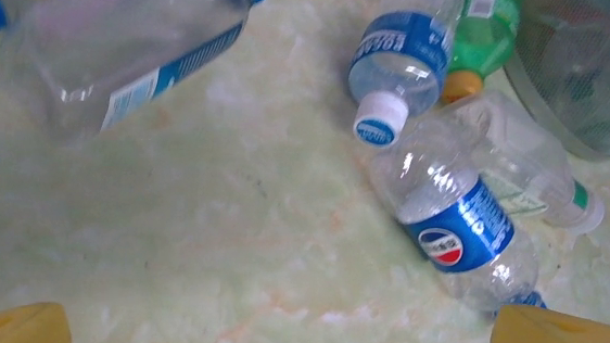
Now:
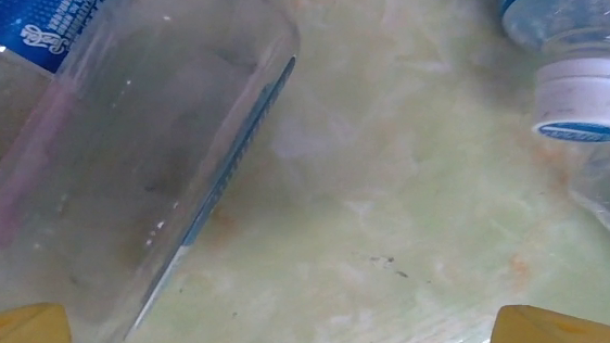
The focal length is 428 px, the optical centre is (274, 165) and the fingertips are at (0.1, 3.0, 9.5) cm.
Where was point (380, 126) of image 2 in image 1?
[272, 108]
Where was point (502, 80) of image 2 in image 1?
[343, 117]
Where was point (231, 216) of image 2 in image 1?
[168, 114]
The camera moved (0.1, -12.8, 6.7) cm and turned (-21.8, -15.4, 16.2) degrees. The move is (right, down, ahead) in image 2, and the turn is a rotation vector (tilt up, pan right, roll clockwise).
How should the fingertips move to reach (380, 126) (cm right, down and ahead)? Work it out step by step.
Same point in image 1: (272, 108)
Lens distortion: small
Corrected for the turn = (272, 108) rotated by (21.8, 15.4, -16.2) degrees = (353, -94)
Parallax in y = -94 − 126 = -220 px
Pixels from centre = -94 − 165 = -259 px
Depth = (focal length × move down − pixels from centre × move ahead) ÷ parallax = (428 × (-12.8) − (-259) × 6.7) ÷ (-220) = (-5478.4 − (-1735.3)) ÷ (-220) = -3743.1 ÷ (-220) = 17.0 cm
Right of the camera = (x − centre x) × depth ÷ focal length = (380 − 274) × 17.0 ÷ 428 = 4.2 cm
Down from the camera = (y − centre y) × depth ÷ focal length = (126 − 165) × 17.0 ÷ 428 = -1.5 cm
Offset = (right, down, depth) − fingertips = (4.2, -1.5, 17.0) − (0.1, 3.0, 9.5) = (4.1, -4.5, 7.5) cm
Between the fingers? no
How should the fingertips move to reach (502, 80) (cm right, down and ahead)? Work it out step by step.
Same point in image 1: (343, 117)
Lens distortion: small
Corrected for the turn = (343, 117) rotated by (21.8, 15.4, -16.2) degrees = (442, -118)
Parallax in y = -118 − 80 = -198 px
Pixels from centre = -118 − 165 = -283 px
Depth = (focal length × move down − pixels from centre × move ahead) ÷ parallax = (428 × (-12.8) − (-283) × 6.7) ÷ (-198) = (-5478.4 − (-1896.1)) ÷ (-198) = -3582.3 ÷ (-198) = 18.1 cm
Right of the camera = (x − centre x) × depth ÷ focal length = (502 − 274) × 18.1 ÷ 428 = 9.6 cm
Down from the camera = (y − centre y) × depth ÷ focal length = (80 − 165) × 18.1 ÷ 428 = -3.6 cm
Offset = (right, down, depth) − fingertips = (9.6, -3.6, 18.1) − (0.1, 3.0, 9.5) = (9.5, -6.6, 8.6) cm
Between the fingers? no
